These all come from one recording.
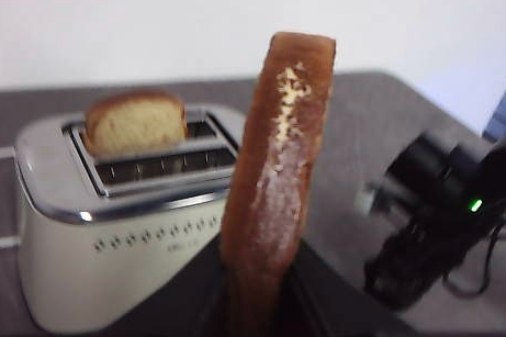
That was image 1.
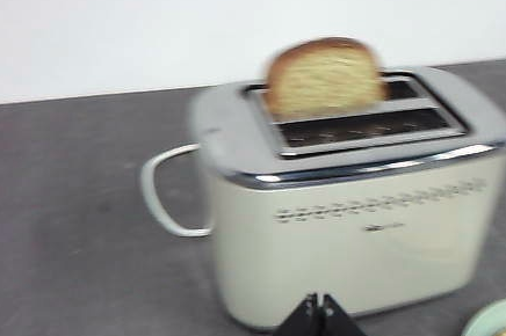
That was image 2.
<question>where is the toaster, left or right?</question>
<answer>right</answer>
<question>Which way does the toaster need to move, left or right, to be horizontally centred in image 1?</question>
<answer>right</answer>
